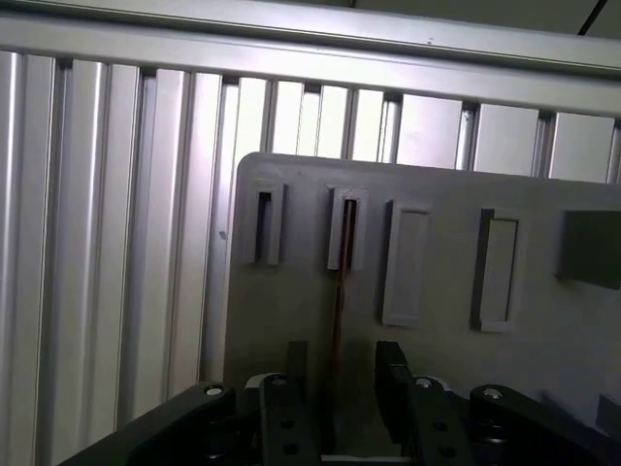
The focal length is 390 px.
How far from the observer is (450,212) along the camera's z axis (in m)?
0.183

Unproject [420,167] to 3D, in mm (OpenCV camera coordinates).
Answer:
(52, -33, 182)

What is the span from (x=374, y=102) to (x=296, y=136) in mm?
42

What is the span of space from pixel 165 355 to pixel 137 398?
27 millimetres

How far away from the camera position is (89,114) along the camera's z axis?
0.183 meters

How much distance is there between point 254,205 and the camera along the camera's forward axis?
16.8 centimetres

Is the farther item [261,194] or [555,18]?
[555,18]

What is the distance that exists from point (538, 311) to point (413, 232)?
0.253 ft

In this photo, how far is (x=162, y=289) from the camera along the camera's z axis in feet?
0.625

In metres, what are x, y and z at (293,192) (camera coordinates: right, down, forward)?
(-0.008, -0.021, 0.180)

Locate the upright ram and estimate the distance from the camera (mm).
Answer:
(340, 281), 181 mm

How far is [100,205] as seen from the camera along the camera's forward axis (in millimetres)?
187

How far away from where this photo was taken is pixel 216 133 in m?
0.186

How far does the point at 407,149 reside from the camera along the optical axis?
18.8 centimetres

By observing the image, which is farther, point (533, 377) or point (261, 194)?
point (533, 377)

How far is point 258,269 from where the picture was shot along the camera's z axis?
0.183 meters

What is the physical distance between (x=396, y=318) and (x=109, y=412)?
152mm
